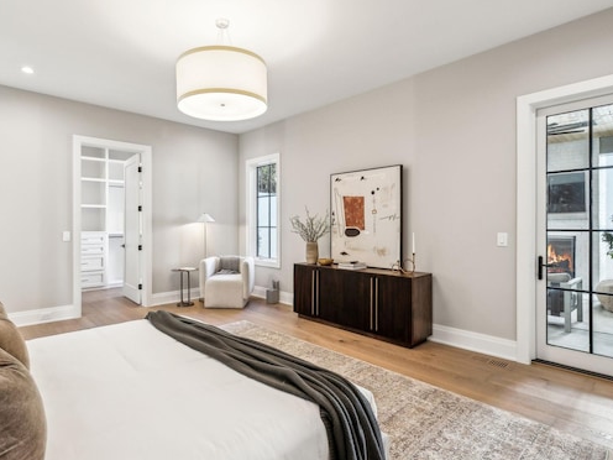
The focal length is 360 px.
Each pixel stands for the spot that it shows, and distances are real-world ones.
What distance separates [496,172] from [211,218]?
4.11 m

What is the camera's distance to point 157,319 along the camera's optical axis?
238 centimetres

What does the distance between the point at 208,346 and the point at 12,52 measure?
3.48m

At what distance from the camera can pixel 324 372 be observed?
5.27 ft

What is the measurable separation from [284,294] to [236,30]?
3.68 meters

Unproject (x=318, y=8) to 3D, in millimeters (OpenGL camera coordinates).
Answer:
(77, 1669, -2786)

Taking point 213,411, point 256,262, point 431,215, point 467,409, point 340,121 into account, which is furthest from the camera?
point 256,262

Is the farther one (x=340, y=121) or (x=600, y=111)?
(x=340, y=121)

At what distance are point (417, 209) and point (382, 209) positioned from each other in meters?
0.39

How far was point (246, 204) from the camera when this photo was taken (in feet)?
20.5

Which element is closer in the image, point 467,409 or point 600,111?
point 467,409

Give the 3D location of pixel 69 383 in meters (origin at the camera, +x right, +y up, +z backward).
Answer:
(-1.00, -0.65, -1.42)

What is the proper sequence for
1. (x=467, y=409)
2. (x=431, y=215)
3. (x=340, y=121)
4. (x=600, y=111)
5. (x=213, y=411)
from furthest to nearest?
(x=340, y=121)
(x=431, y=215)
(x=600, y=111)
(x=467, y=409)
(x=213, y=411)

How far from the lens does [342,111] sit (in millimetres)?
4784

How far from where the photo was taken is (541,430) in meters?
2.22

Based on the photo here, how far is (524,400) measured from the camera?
2.62m

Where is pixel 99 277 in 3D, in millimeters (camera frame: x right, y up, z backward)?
(-4026, -928, -6643)

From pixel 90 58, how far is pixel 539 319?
4.83 meters

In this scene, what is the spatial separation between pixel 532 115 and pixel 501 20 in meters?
0.84

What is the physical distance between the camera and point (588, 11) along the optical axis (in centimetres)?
303

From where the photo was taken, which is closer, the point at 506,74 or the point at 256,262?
the point at 506,74

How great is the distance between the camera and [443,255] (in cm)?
388

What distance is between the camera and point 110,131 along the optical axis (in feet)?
15.8
